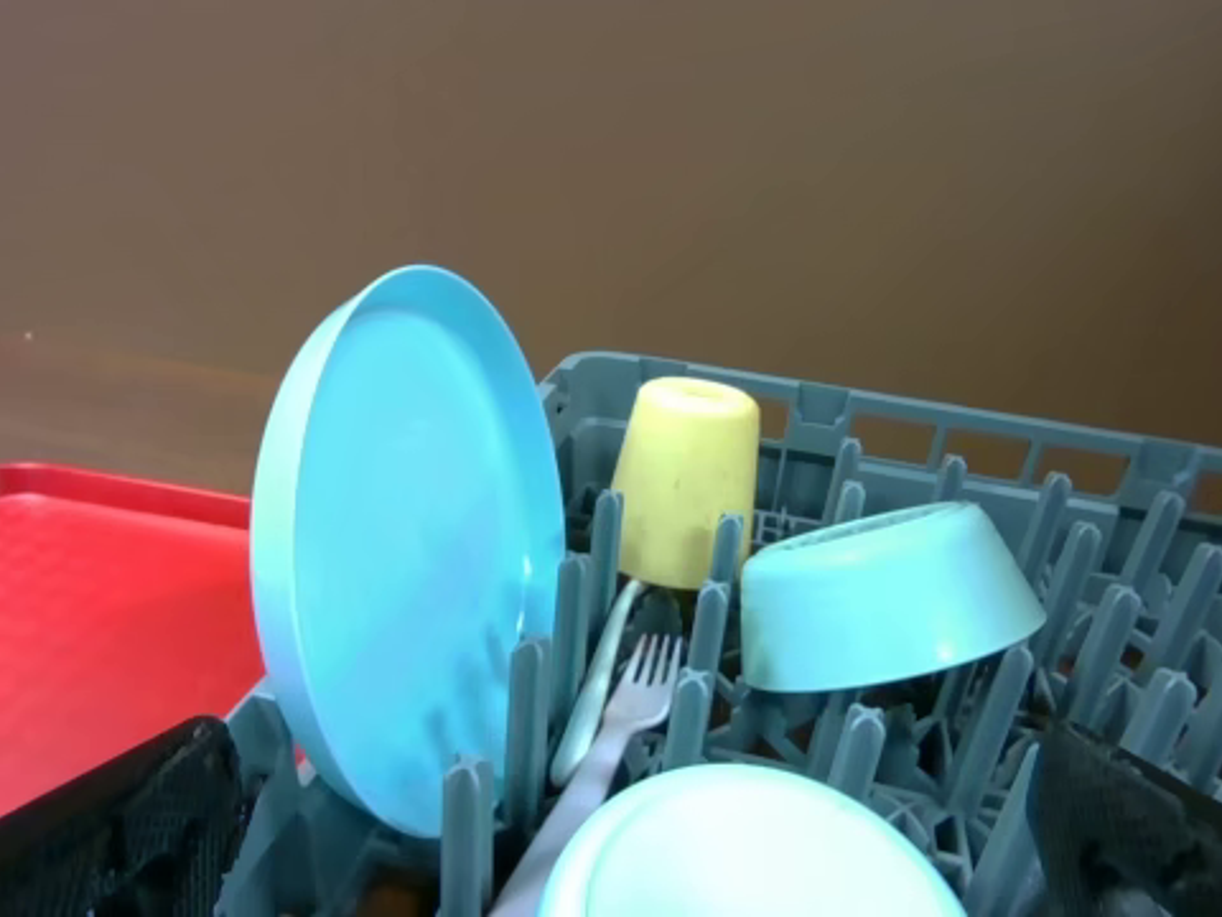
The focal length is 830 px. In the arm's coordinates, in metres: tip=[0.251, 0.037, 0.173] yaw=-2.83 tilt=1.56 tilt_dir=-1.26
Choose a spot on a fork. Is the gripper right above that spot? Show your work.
Fork: at (637, 709)
Going straight down, the gripper lands: below the image
Offset right in the image ≈ 0.015 m
Offset up in the image ≈ 0.174 m
Image right, in the arm's axes = (cos(yaw), sin(yaw)) = (cos(-2.83), sin(-2.83)) = (-0.952, -0.307)
Image up, in the arm's axes = (-sin(yaw), cos(yaw)) = (0.307, -0.952)
Move = offset right × image right + offset up × image up = 0.015 × (-0.952, -0.307) + 0.174 × (0.307, -0.952) = (0.039, -0.170) m
Goal = tip + move = (0.251, 0.037) + (0.039, -0.170) = (0.290, -0.133) m
Length of the move = √(0.039² + (-0.170)²) = 0.174 m
Lined up (within 0.02 m)? 0.174 ≥ 0.02, so no
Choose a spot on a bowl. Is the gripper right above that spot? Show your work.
Bowl: at (887, 597)
Going straight down, the gripper lands: below the image
Offset right in the image ≈ 0.093 m
Offset up in the image ≈ 0.162 m
Image right, in the arm's axes = (cos(yaw), sin(yaw)) = (cos(-2.83), sin(-2.83)) = (-0.952, -0.307)
Image up, in the arm's axes = (-sin(yaw), cos(yaw)) = (0.307, -0.952)
Move = offset right × image right + offset up × image up = 0.093 × (-0.952, -0.307) + 0.162 × (0.307, -0.952) = (-0.039, -0.183) m
Goal = tip + move = (0.251, 0.037) + (-0.039, -0.183) = (0.212, -0.146) m
Length of the move = √((-0.039)² + (-0.183)²) = 0.187 m
Lined up (within 0.02 m)? 0.187 ≥ 0.02, so no
